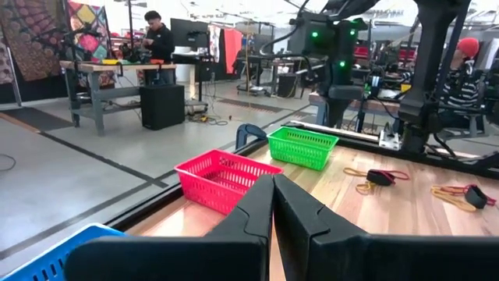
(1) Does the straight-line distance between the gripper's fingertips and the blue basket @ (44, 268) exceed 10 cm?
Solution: Yes
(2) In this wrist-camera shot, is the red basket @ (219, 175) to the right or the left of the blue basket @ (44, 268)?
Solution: Right
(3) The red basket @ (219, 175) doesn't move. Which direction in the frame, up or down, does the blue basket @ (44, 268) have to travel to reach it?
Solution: Up
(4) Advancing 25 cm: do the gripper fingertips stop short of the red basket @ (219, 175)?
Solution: Yes
